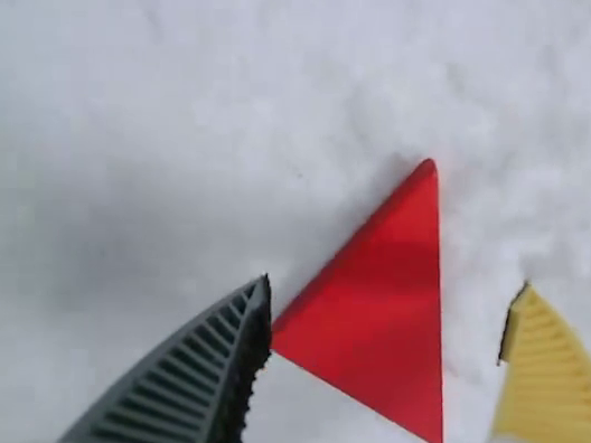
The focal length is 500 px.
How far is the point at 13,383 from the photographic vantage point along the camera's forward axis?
0.535 ft

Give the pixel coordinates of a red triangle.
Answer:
(376, 312)

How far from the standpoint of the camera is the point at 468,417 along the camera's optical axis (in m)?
0.170

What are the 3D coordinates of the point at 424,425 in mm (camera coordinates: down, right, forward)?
(67, 42, 168)

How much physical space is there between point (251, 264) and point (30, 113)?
66 millimetres

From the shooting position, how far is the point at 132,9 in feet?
0.357

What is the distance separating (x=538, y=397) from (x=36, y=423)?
0.157m

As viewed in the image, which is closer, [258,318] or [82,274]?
[258,318]

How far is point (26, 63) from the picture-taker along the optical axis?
11.5 centimetres

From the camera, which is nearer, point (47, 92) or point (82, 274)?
point (47, 92)

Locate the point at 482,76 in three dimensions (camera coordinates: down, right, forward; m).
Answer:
(-0.034, 0.044, 0.116)

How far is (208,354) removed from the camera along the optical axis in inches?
3.88

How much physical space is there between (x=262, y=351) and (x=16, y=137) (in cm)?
7.8

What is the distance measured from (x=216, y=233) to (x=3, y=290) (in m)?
0.064

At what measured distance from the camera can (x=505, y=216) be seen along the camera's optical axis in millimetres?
134

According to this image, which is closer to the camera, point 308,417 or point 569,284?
point 569,284

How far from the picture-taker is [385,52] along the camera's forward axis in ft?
0.373

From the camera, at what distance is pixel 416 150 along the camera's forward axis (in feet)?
0.411
